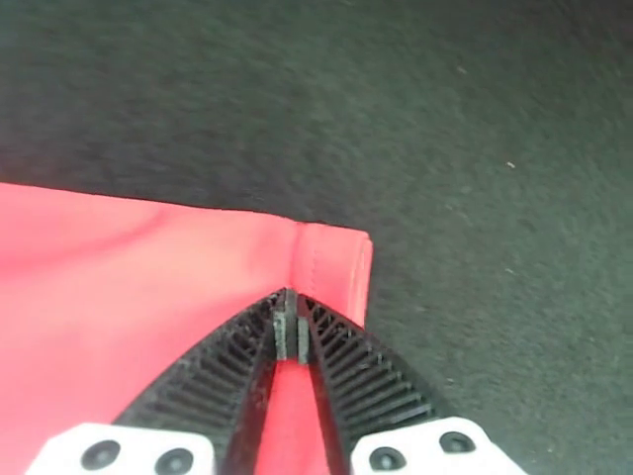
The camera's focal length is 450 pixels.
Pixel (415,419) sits eight centimetres from the camera.
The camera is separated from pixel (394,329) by fifteen centimetres.
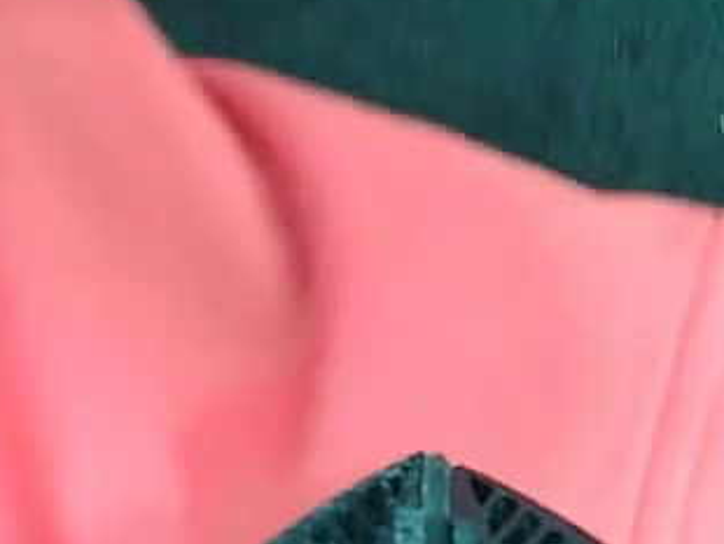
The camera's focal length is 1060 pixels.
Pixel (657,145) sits seventeen centimetres from the camera.
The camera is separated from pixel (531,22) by eighteen centimetres.
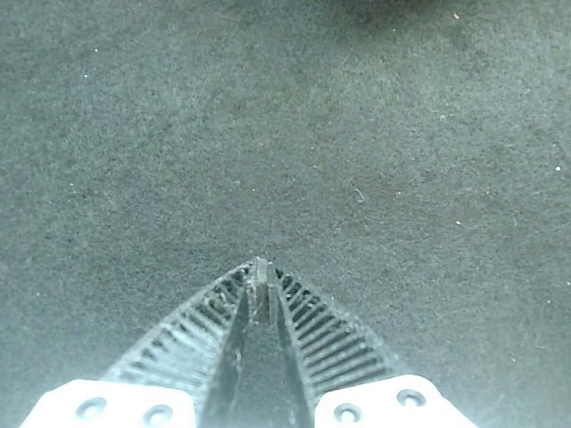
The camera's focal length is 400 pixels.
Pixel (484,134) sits thirteen centimetres from the camera.
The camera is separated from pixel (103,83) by sixteen centimetres.
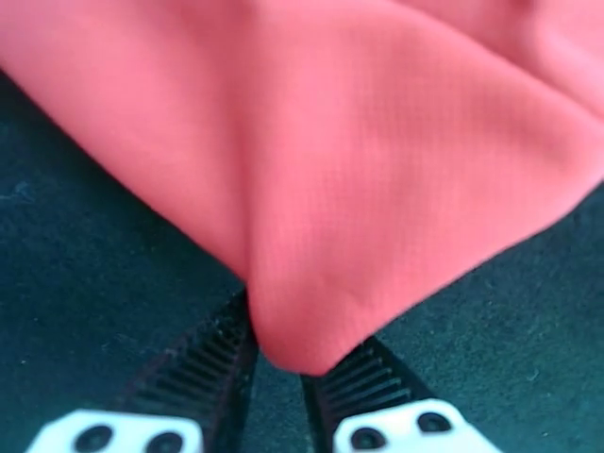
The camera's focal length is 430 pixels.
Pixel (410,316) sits fifteen centimetres from the camera.
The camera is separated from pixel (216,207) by twelve centimetres.
